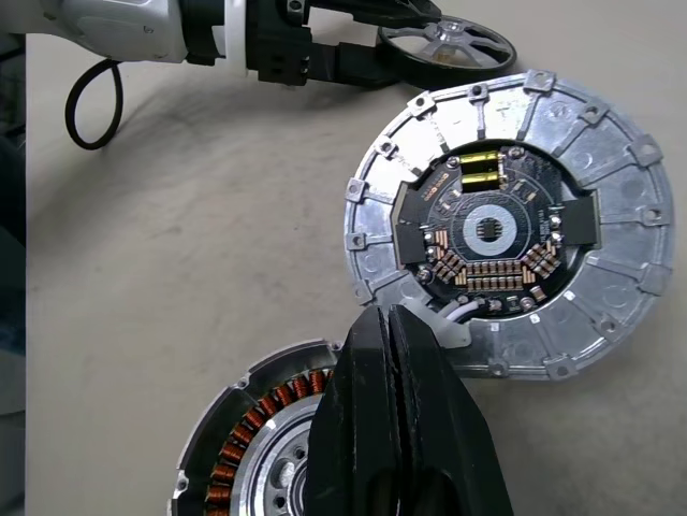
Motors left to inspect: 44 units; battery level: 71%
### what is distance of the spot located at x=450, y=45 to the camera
9.5 inches or so.

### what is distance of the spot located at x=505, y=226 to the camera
About 5.0 inches.

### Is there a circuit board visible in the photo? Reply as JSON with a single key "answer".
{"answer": "yes"}

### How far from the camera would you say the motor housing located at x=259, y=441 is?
About 5.3 inches from the camera.

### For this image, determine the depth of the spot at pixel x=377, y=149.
5.3 inches from the camera.

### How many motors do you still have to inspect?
44 units

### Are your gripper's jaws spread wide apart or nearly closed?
The jaws are nearly closed, with just a narrow gap between them.

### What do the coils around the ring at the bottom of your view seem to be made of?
Copper wire

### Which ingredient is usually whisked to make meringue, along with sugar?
Egg whites

